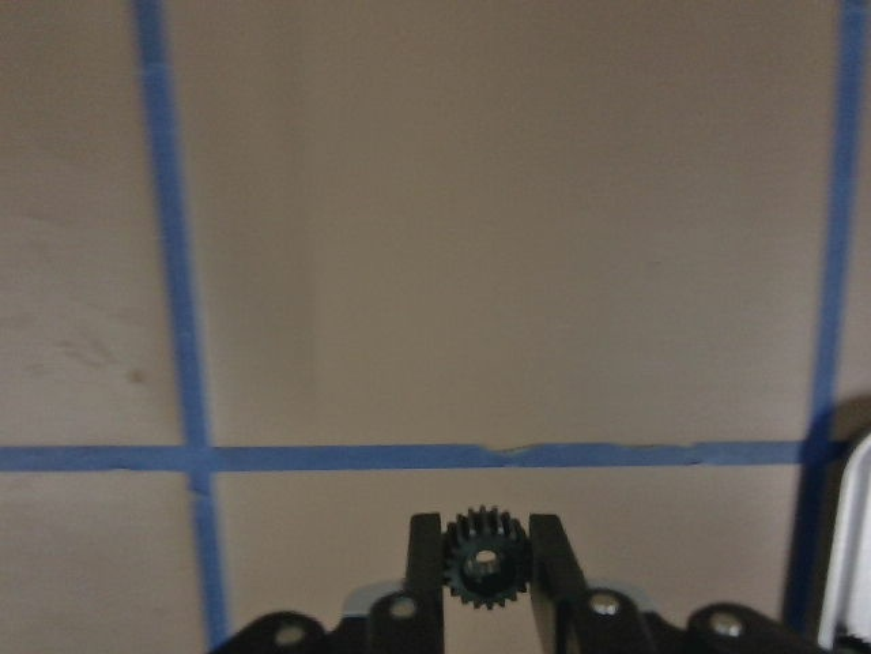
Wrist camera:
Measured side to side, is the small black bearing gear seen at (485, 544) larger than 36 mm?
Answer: No
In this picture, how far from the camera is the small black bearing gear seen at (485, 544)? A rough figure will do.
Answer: ~14 cm
